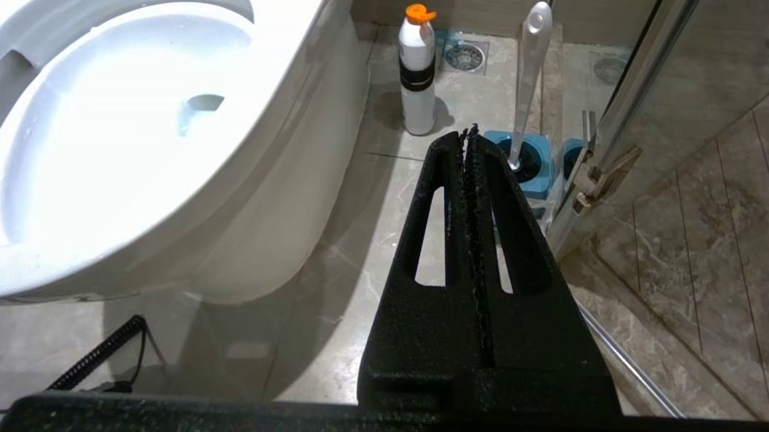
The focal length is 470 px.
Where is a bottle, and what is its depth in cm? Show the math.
Pixel: (416, 73)
Endpoints: (398, 69), (435, 69)
Apparent size = 435 - 398 = 37 px
Actual size ~ 6.1 cm
Depth = focal length * actual size / apparent size = 470 * 6.1 / 37 = 77.5 cm
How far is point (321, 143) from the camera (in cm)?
75.6
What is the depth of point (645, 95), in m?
0.366
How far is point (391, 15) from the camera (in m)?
1.062
